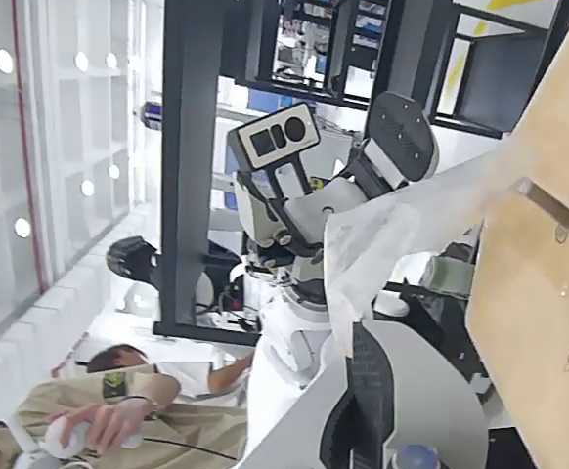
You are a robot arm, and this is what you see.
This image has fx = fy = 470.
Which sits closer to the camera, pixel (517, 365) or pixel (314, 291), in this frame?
Between pixel (517, 365) and pixel (314, 291), the one that comes first in depth is pixel (517, 365).

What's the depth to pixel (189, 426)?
Pixel (189, 426) lies at roughly 982 mm from the camera.

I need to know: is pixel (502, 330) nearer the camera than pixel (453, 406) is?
No

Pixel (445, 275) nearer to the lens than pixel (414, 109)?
No

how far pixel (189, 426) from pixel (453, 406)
Taking depth into account, pixel (189, 426) and pixel (453, 406) are 1000 mm apart.

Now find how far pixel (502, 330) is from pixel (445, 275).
The vector from pixel (445, 275) to pixel (502, 330) has a length of 838 mm.

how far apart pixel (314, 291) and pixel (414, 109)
The Euclidean distance from pixel (314, 291) to pixel (414, 109) measures 159 mm.

